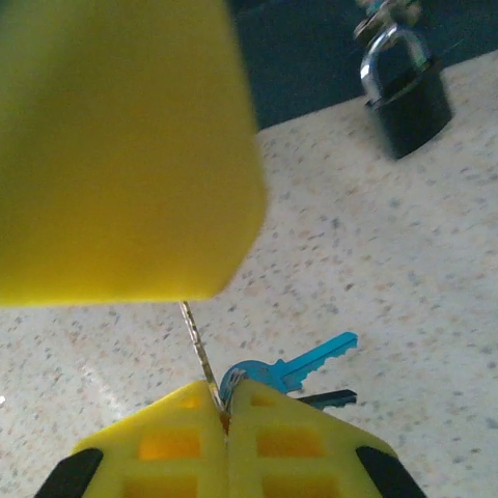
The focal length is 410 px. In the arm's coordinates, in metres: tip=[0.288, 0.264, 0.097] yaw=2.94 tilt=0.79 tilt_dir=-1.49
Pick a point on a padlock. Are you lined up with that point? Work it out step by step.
Padlock: at (410, 108)
Spot straight below the gripper: (283, 389)
Error right in the picture ≈ 0.062 m
Error up in the picture ≈ 0.109 m
Picture right, in the arm's axes = (cos(yaw), sin(yaw)) = (cos(2.94), sin(2.94)) = (-0.980, 0.200)
Picture up, in the arm's axes = (-sin(yaw), cos(yaw)) = (-0.200, -0.980)
Move = error right × picture right + error up × picture up = 0.062 × (-0.980, 0.200) + 0.109 × (-0.200, -0.980) = (-0.083, -0.094) m
New position = tip + move = (0.288, 0.264) + (-0.083, -0.094) = (0.205, 0.170) m
Length of the move = √((-0.083)² + (-0.094)²) = 0.125 m
Lined up (within 0.02 m)? 0.125 ≥ 0.02, so no
